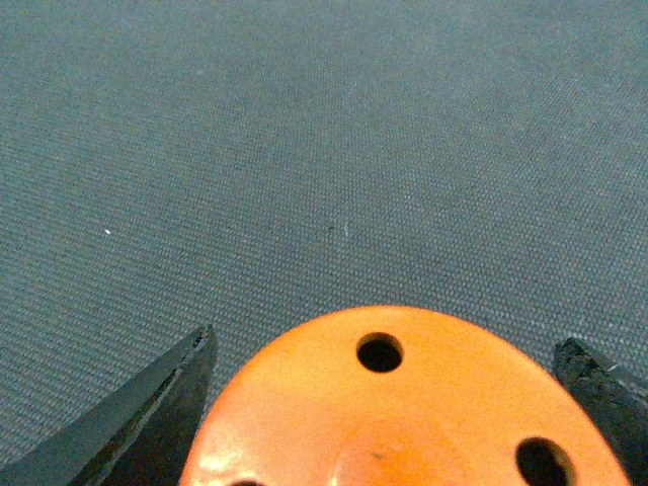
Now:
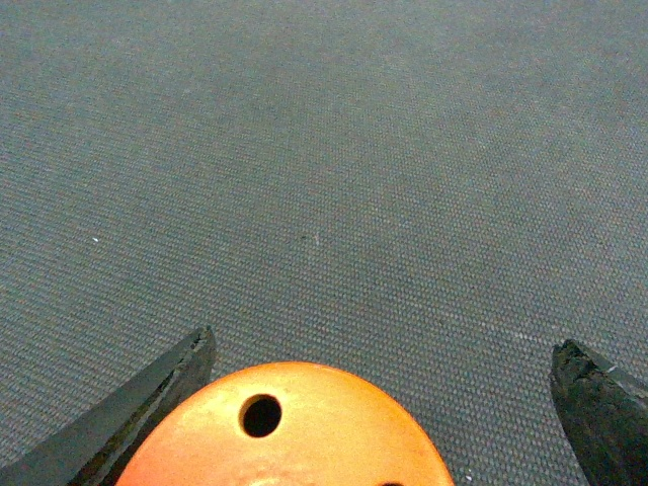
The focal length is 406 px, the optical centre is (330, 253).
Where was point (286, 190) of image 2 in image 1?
[310, 177]
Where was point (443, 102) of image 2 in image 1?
[475, 82]
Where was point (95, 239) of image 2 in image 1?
[107, 231]
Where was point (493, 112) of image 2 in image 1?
[530, 92]
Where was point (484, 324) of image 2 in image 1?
[533, 322]
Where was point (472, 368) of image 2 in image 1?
hidden
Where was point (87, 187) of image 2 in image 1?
[97, 176]
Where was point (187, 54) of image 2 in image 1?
[199, 33]
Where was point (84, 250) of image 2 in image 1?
[96, 243]
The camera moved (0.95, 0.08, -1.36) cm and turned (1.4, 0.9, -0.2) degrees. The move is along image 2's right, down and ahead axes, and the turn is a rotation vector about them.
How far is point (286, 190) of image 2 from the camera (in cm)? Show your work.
In image 1: (310, 177)
Lens distortion: small
Corrected for the turn = (310, 177) rotated by (-1.4, -0.9, 0.2) degrees = (304, 187)
Parallax in x = 304 - 286 = 18 px
Pixels from centre = 304 - 330 = -26 px
Depth = (focal length * move right - pixels from centre * move ahead) / parallax = (406 * 0.95 - (-26) * (-1.36)) / 18 = (385.7 - 35.36) / 18 = 350.34 / 18 = 19.5 cm
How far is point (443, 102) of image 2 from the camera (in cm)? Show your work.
In image 1: (475, 82)
Lens distortion: small
Corrected for the turn = (475, 82) rotated by (-1.4, -0.9, 0.2) degrees = (467, 95)
Parallax in x = 467 - 443 = 24 px
Pixels from centre = 467 - 330 = 137 px
Depth = (focal length * move right - pixels from centre * move ahead) / parallax = (406 * 0.95 - 137 * (-1.36)) / 24 = (385.7 - (-186.32)) / 24 = 572.02 / 24 = 23.8 cm
